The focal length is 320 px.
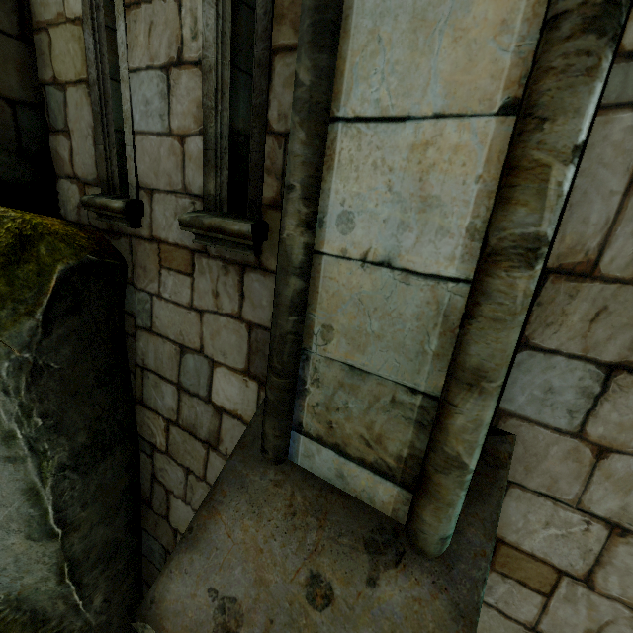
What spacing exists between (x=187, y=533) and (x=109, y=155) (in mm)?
2159

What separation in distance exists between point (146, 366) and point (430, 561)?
2.06 metres

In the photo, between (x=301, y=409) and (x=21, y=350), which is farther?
(x=21, y=350)

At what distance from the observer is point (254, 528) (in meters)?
1.03

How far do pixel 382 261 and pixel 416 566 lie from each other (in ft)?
2.76

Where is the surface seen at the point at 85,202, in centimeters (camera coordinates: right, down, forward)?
(-147, -73, 202)

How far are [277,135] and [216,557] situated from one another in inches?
62.5

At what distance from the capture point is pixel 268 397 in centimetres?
106

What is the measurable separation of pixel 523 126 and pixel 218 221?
125 cm

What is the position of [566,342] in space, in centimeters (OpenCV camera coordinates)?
(79, 8, 100)

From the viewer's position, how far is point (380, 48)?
68cm

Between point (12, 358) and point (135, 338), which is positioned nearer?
point (12, 358)

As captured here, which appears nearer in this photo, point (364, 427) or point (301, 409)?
point (364, 427)

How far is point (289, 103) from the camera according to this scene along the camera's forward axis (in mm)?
1293

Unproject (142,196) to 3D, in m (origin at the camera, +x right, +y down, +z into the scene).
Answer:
(-1.05, -0.72, 1.91)

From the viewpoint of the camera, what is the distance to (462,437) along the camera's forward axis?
75 cm

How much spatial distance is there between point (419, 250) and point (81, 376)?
2211mm

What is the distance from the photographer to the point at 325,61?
718 mm

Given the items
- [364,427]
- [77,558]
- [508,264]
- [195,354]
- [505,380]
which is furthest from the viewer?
[77,558]

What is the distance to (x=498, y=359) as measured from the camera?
681 millimetres

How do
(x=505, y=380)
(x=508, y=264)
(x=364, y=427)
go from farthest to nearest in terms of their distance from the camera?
(x=364, y=427) > (x=505, y=380) > (x=508, y=264)

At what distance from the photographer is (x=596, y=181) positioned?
34.8 inches

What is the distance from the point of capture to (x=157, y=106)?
167cm
